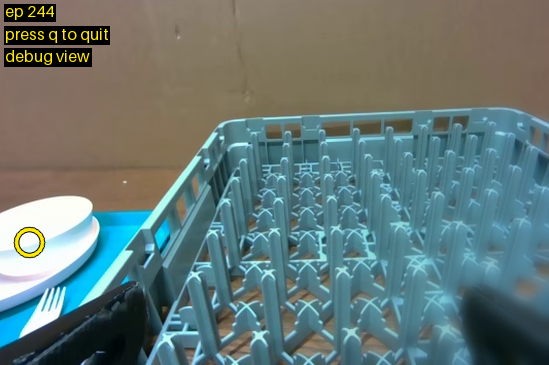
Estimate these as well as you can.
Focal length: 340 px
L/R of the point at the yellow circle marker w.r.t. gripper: left
